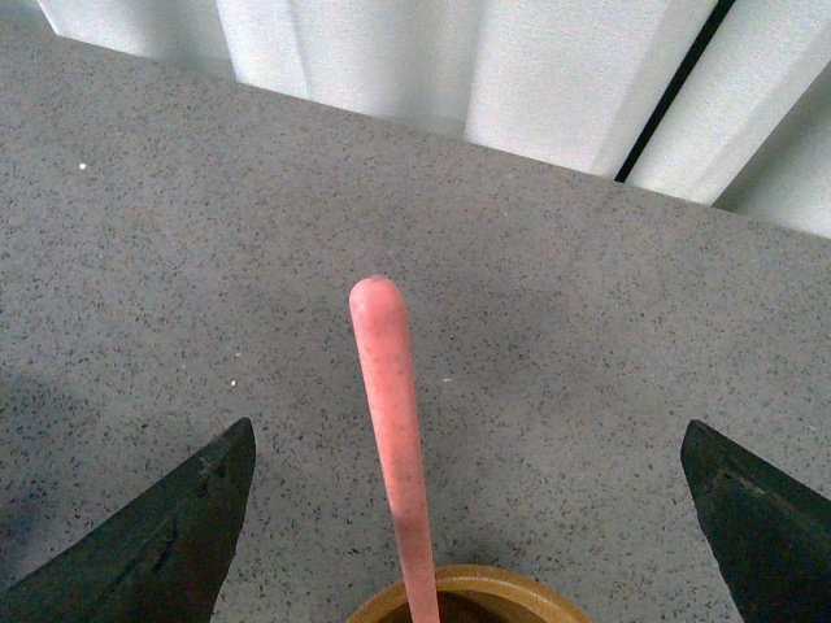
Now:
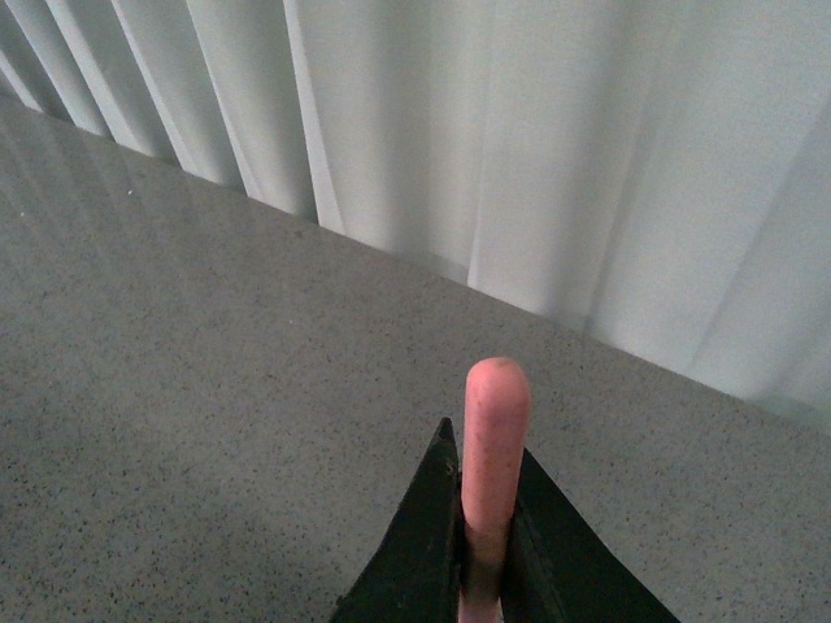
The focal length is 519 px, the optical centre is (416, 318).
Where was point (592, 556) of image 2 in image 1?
on the gripper
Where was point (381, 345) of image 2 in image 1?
out of view
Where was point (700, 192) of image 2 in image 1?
out of view
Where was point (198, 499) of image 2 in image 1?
out of view
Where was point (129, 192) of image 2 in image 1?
out of view
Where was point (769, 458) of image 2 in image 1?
[377, 166]
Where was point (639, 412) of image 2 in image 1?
[243, 141]
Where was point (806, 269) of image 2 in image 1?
out of view
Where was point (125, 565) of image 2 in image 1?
out of view
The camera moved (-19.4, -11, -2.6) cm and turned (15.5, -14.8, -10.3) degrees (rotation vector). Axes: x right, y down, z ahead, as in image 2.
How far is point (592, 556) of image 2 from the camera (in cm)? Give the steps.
Match in image 1: it moves with the camera, so can't triangulate
Depth ≈ 6.5 cm
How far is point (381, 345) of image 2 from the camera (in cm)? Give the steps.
Match in image 1: out of view, so can't triangulate
Depth ≈ 49.5 cm
